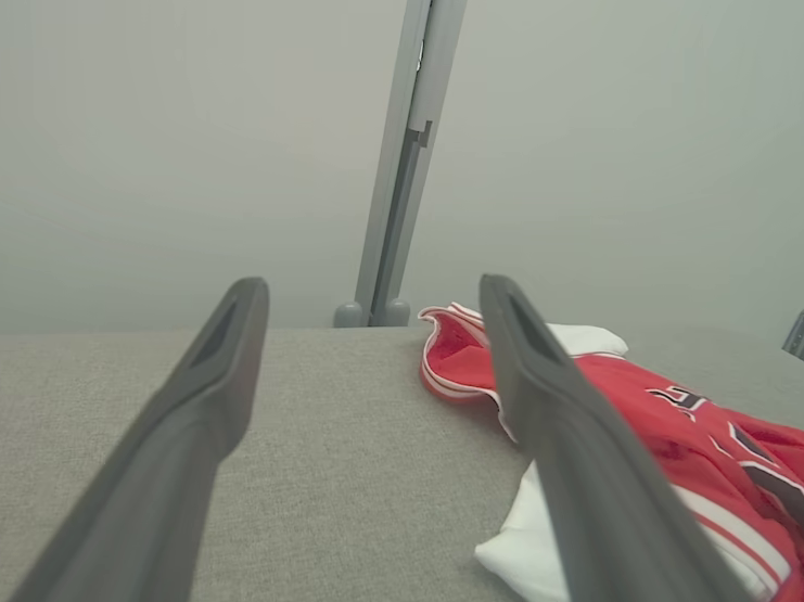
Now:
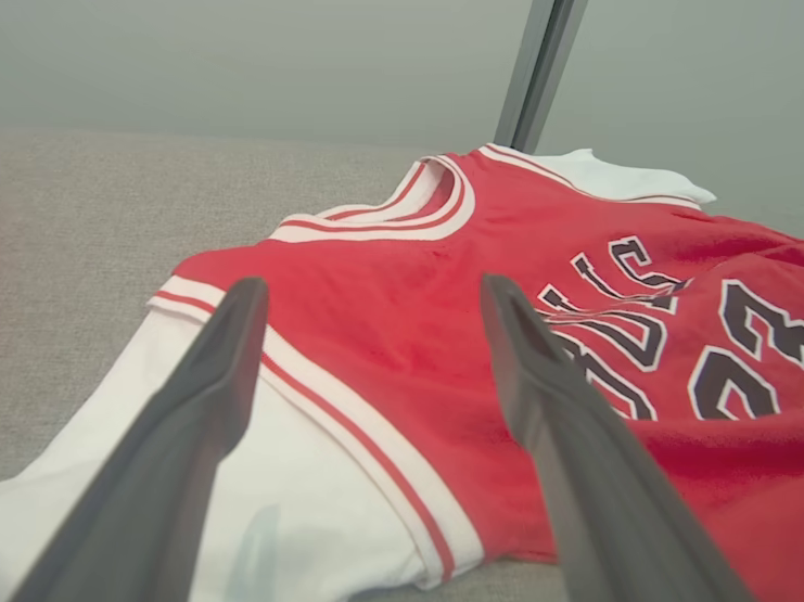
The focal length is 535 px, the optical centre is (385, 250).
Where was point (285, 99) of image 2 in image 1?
[129, 264]
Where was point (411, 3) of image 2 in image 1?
[259, 168]
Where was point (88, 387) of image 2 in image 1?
out of view
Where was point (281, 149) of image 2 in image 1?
[88, 359]
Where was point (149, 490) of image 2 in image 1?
on the gripper
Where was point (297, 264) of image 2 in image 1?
hidden
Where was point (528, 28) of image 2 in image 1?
[377, 186]
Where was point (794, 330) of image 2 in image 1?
hidden
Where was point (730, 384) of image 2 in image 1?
out of view
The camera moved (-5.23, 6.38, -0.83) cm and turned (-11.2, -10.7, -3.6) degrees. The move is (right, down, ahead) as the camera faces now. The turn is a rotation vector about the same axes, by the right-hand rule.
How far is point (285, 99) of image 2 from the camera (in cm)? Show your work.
Same point in image 1: (129, 264)
Lens distortion: small
Corrected for the turn = (129, 264) rotated by (11.2, 10.7, 3.6) degrees = (243, 149)
Parallax in y = 149 - 99 = 50 px
Pixels from centre = 149 - 250 = -101 px
Depth = (focal length * move down - pixels from centre * move ahead) / parallax = (535 * 6.38 - (-101) * (-0.83)) / 50 = (3413.3 - 83.83) / 50 = 3329.47 / 50 = 66.6 cm
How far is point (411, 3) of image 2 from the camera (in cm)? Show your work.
Same point in image 1: (259, 168)
Lens distortion: small
Corrected for the turn = (259, 168) rotated by (11.2, 10.7, 3.6) degrees = (366, 55)
Parallax in y = 55 - 3 = 52 px
Pixels from centre = 55 - 250 = -195 px
Depth = (focal length * move down - pixels from centre * move ahead) / parallax = (535 * 6.38 - (-195) * (-0.83)) / 52 = (3413.3 - 161.85) / 52 = 3251.45 / 52 = 62.5 cm
